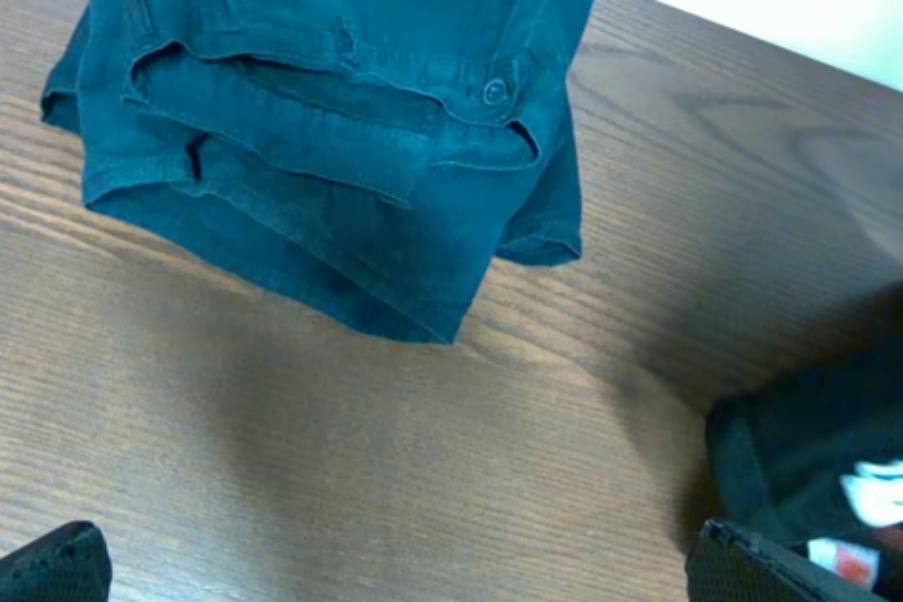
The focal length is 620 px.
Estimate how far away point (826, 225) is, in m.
0.462
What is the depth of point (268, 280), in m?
0.343
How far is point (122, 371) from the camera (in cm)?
31.5
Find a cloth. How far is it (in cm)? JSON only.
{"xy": [327, 135], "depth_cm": 32.6}
